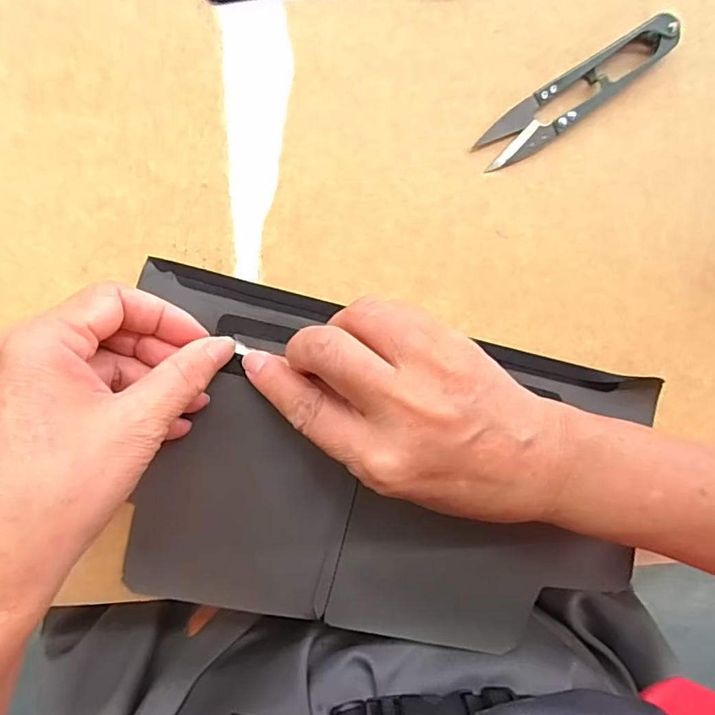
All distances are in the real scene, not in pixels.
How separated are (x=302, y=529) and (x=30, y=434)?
0.14 meters

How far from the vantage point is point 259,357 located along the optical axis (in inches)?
9.73

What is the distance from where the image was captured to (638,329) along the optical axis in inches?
10.65

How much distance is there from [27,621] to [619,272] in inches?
11.55

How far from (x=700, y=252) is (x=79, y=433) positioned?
29.9 centimetres

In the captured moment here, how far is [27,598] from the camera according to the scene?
0.16 metres

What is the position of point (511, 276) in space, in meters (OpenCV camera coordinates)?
(0.076, -0.040, 0.262)

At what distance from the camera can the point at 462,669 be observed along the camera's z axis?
0.28 meters

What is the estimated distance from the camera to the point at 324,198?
24.9cm

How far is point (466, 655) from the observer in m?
0.28

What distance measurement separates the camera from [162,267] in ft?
0.81

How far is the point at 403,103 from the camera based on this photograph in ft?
0.81

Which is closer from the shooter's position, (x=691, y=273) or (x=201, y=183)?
(x=201, y=183)

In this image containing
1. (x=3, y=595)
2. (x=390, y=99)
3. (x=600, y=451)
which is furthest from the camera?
(x=390, y=99)

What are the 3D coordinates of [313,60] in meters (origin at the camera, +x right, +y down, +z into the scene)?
(-0.021, -0.138, 0.242)

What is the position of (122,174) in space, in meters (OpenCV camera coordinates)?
(-0.110, -0.085, 0.239)

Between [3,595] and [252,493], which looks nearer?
[3,595]

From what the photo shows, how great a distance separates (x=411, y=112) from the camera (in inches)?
9.80

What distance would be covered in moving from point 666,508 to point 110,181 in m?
0.29

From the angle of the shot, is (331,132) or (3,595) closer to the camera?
(3,595)

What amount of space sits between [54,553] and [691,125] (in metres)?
0.34

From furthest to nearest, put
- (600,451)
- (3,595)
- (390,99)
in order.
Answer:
(390,99) > (600,451) > (3,595)

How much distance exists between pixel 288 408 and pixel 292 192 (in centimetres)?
10.3
